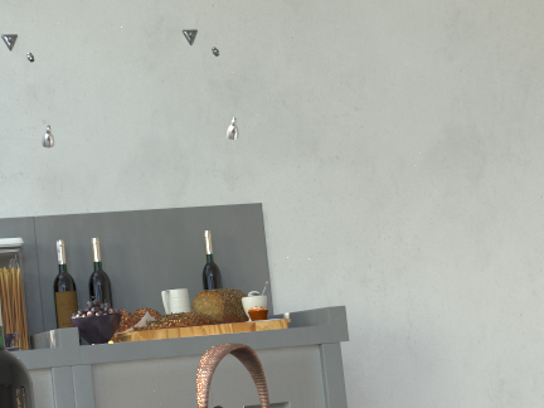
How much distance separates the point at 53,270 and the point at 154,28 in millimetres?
881

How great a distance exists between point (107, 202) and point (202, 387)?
2.37 m

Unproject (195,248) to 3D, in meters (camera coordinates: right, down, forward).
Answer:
(-0.25, 0.15, 3.61)

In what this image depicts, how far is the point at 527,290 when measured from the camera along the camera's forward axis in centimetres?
402

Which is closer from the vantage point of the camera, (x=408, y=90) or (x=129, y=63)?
(x=129, y=63)

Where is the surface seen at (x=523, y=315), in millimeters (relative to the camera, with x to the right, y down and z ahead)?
(855, 392, 3996)

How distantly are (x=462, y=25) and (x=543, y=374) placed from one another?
4.09ft

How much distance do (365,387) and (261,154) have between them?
33.5 inches

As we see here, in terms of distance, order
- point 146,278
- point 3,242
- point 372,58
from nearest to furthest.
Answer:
1. point 3,242
2. point 146,278
3. point 372,58

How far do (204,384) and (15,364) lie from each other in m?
0.22

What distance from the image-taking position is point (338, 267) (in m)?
3.78

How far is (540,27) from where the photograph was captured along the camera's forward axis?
419cm

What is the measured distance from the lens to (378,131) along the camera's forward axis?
3.91 m

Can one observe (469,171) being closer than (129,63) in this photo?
No

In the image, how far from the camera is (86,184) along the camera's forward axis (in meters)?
3.52

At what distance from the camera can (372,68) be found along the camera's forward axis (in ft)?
12.9

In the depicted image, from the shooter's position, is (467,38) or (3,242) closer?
(3,242)

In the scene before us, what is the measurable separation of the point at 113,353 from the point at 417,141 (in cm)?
153

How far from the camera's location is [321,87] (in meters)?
3.86

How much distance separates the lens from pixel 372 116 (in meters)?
3.91

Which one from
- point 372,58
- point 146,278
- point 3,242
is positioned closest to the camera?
point 3,242

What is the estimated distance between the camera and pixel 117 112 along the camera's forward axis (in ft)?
11.8

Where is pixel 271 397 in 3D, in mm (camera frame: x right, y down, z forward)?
(-6, 535, 3058)
